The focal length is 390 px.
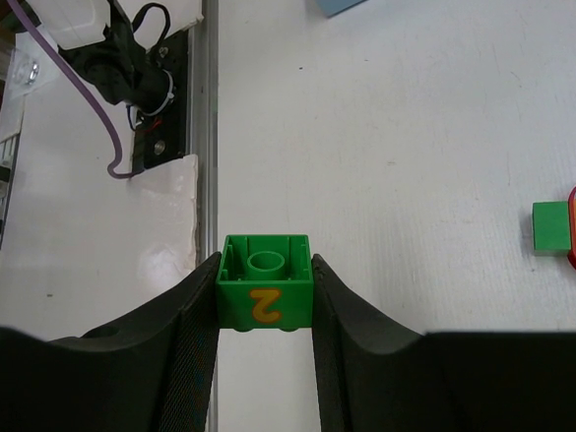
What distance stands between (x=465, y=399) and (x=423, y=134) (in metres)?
0.335

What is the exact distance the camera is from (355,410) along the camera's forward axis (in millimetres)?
60

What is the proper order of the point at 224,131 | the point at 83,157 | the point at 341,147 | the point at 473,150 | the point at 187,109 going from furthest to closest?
the point at 83,157 → the point at 187,109 → the point at 224,131 → the point at 341,147 → the point at 473,150

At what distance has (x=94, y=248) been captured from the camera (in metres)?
0.551

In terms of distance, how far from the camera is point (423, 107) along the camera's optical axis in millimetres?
343

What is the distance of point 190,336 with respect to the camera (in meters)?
0.091

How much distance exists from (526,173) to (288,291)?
251 millimetres

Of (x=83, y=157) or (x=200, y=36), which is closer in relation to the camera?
(x=200, y=36)

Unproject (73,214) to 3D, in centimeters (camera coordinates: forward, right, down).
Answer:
(60.3, -34.0, -0.3)

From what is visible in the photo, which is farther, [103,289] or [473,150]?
[103,289]

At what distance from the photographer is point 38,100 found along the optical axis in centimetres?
76.6

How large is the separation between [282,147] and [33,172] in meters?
0.552

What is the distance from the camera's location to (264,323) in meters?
0.130

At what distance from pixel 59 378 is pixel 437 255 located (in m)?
0.304

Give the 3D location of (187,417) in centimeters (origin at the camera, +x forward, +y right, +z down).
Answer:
(8.9, -2.3, 4.7)

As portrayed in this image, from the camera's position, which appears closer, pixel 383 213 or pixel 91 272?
pixel 383 213

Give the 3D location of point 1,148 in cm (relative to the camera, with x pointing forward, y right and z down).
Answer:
(81.0, -61.3, -14.5)

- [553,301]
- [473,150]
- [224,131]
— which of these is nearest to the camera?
[553,301]

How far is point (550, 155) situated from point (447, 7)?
169 mm

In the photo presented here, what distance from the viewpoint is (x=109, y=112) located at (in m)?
0.608

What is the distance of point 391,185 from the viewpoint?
343mm

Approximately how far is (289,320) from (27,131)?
0.848 metres

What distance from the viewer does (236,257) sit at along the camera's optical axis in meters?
0.146
